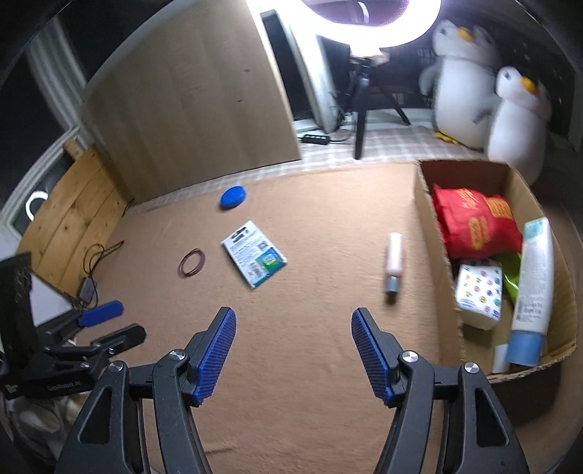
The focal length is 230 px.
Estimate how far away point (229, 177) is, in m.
0.479
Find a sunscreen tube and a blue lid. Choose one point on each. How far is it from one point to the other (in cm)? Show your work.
Sunscreen tube: at (393, 272), depth: about 22.3 cm
Blue lid: at (233, 196), depth: about 39.9 cm
Offset in the image plane: about 25.1 cm
Depth offset = 39.9 - 22.3 = 17.6 cm
Distance = sqrt(offset in the image plane^2 + depth offset^2) = sqrt(25.1^2 + 17.6^2) = 30.7 cm
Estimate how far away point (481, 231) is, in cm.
17.1
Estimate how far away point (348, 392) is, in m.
0.184
